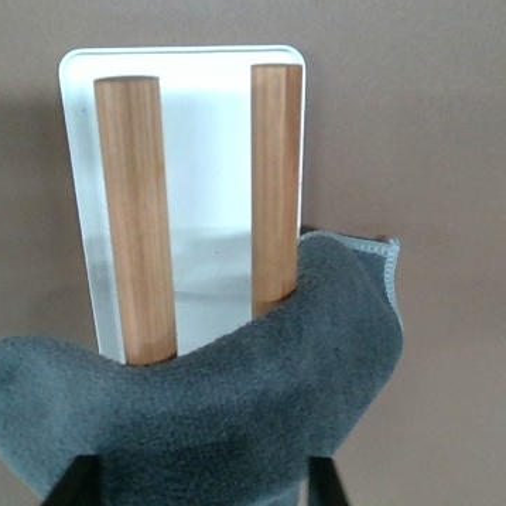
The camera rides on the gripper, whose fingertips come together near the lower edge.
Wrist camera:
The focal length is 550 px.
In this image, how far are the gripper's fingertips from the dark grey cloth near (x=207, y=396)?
About 34 mm.

